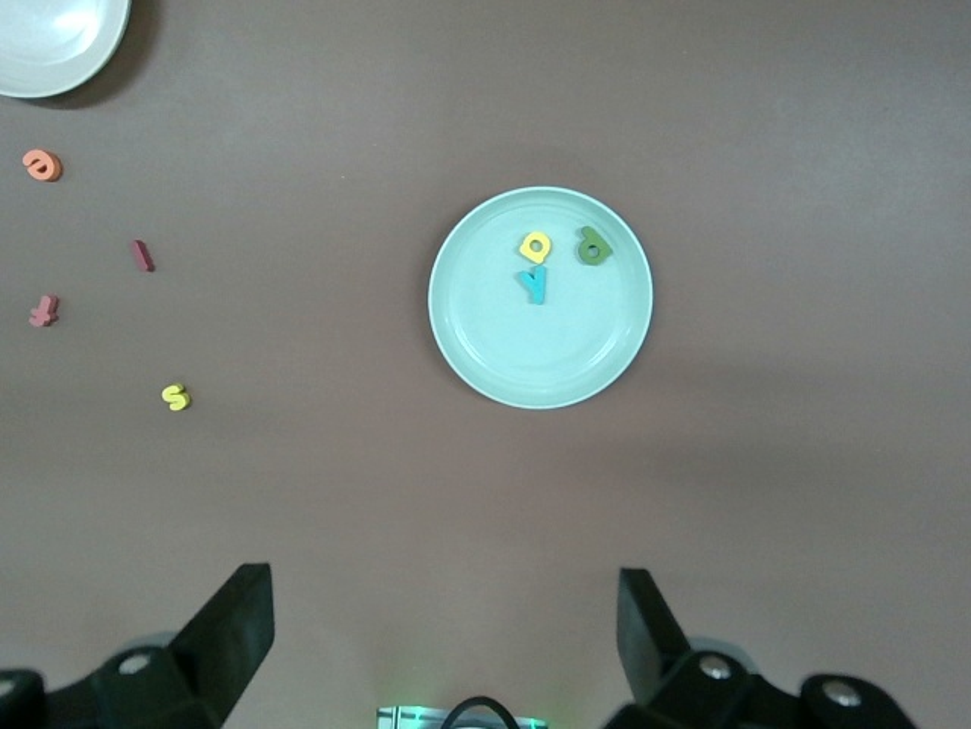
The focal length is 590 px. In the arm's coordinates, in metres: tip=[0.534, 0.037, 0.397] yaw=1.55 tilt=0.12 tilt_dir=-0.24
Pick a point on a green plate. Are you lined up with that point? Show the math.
Green plate: at (533, 351)
Spot straight below the gripper: (484, 332)
Offset right in the picture ~ 0.046 m
Offset up in the picture ~ -0.019 m
Picture right, in the arm's axes = (cos(yaw), sin(yaw)) = (cos(1.55), sin(1.55)) = (0.021, 1.000)
Picture up, in the arm's axes = (-sin(yaw), cos(yaw)) = (-1.000, 0.021)
Move = offset right * picture right + offset up * picture up = 0.046 * (0.021, 1.000) + (-0.019) * (-1.000, 0.021) = (0.020, 0.046) m
Target = tip + move = (0.534, 0.037) + (0.020, 0.046) = (0.554, 0.083) m
Length of the move = sqrt(0.020**2 + 0.046**2) = 0.050 m
Lined up (within 0.02 m)? 0.050 >= 0.02, so no
